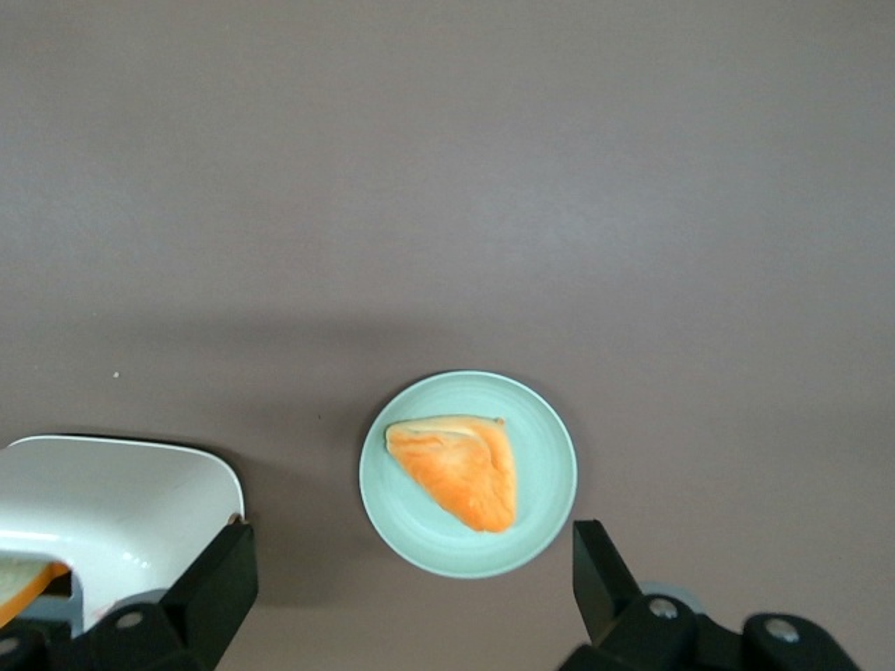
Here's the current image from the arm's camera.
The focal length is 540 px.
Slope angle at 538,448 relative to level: 10°
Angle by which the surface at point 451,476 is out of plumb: 84°
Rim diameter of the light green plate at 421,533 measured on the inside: 7 inches
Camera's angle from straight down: 7°
